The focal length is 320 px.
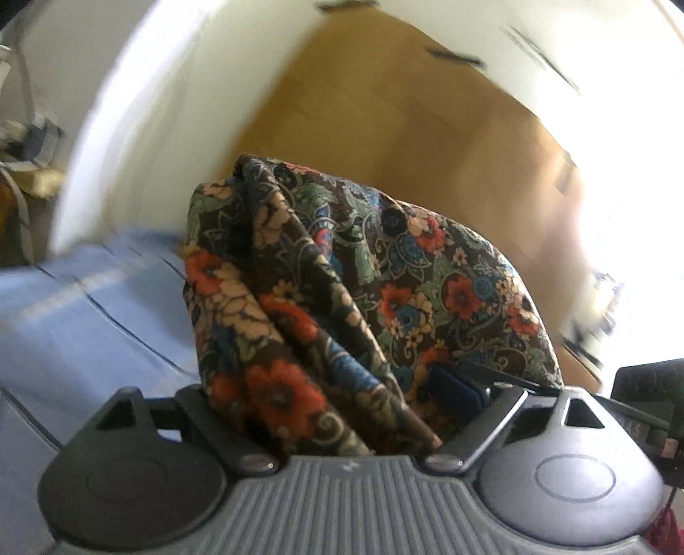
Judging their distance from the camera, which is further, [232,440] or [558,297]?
[558,297]

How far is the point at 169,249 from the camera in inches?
18.24

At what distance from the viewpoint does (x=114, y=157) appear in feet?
1.285

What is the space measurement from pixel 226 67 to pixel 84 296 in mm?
444

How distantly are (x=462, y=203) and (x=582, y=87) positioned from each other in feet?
1.395

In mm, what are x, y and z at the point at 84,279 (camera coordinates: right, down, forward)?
(-317, -15, 281)

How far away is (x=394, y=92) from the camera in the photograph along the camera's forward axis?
0.459 meters

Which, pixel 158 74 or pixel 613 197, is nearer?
pixel 158 74

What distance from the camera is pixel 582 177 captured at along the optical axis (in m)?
0.503

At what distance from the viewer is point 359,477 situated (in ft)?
0.184

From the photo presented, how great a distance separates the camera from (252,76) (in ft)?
1.440

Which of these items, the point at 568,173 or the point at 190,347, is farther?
the point at 568,173

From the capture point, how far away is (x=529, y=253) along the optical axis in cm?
55.2

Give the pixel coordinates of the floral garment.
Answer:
[342,299]

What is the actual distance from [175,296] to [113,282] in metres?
0.090

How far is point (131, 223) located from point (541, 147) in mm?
795

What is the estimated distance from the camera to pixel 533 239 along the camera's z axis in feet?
1.781

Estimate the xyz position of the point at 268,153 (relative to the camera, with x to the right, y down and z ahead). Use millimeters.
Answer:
(-134, -229, 476)
